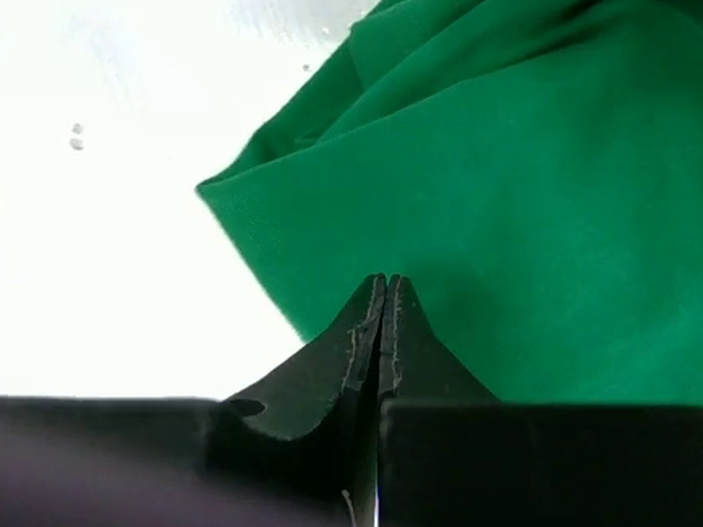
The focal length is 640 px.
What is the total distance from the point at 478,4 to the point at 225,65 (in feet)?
0.27

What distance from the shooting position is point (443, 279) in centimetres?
17.7

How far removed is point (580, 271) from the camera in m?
0.17

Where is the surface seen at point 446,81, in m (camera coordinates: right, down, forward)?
(0.026, -0.050, 0.170)

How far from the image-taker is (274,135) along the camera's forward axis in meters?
0.19

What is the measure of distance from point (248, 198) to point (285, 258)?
20 mm

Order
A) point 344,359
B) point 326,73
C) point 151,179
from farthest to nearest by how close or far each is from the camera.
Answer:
1. point 151,179
2. point 326,73
3. point 344,359

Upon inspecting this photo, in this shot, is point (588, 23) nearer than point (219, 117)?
Yes

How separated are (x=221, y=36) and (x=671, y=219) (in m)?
0.14

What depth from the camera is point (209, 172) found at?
0.686 ft

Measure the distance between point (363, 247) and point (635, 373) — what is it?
85 millimetres

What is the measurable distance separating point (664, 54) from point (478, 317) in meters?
0.09

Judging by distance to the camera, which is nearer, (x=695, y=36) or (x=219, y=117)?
(x=695, y=36)

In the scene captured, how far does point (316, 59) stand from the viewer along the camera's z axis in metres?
0.19

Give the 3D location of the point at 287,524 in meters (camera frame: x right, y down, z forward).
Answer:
(-0.005, 0.022, 0.056)

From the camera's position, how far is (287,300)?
0.637 feet

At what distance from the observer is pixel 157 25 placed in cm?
20.0

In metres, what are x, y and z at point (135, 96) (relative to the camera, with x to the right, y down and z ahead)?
(-0.069, -0.054, 0.207)

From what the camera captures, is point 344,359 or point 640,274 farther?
point 640,274

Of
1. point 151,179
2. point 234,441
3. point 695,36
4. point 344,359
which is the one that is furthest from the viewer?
point 151,179

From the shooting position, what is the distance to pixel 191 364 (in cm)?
22.8

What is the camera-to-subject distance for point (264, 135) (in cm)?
19.5

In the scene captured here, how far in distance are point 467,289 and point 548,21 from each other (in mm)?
76
